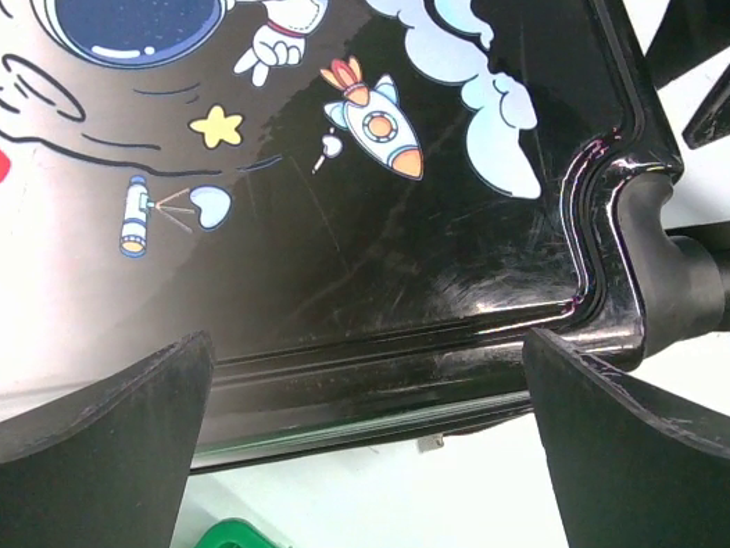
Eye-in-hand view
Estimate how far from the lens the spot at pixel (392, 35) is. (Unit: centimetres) 20.7 centimetres
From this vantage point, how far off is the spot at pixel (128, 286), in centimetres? 17.6 centimetres
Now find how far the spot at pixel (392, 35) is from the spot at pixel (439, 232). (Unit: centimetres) 8.3 centimetres
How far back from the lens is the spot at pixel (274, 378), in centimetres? 17.3 centimetres
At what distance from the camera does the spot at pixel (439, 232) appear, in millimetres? 188 millimetres
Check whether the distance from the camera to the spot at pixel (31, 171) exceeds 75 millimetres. Yep
